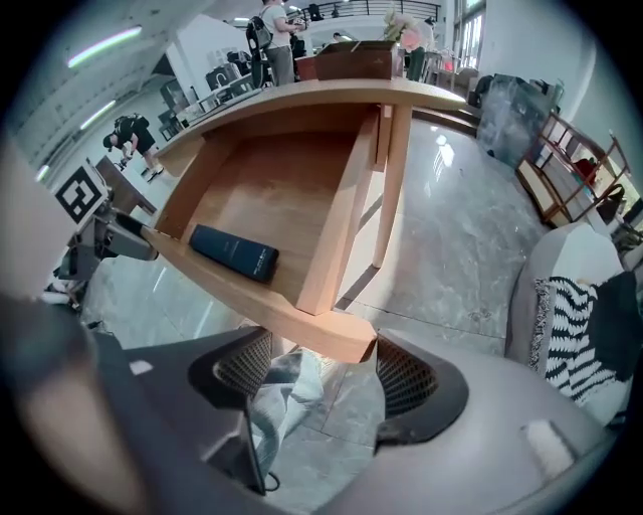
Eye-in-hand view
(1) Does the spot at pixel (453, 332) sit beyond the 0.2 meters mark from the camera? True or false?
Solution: true
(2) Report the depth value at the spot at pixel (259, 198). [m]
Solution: around 0.22 meters
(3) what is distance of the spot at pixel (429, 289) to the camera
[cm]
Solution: around 42 centimeters
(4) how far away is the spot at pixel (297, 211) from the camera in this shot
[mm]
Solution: around 194 millimeters
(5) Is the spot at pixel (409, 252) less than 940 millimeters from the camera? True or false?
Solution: true
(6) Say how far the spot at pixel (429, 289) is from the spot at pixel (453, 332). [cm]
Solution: around 16 centimeters
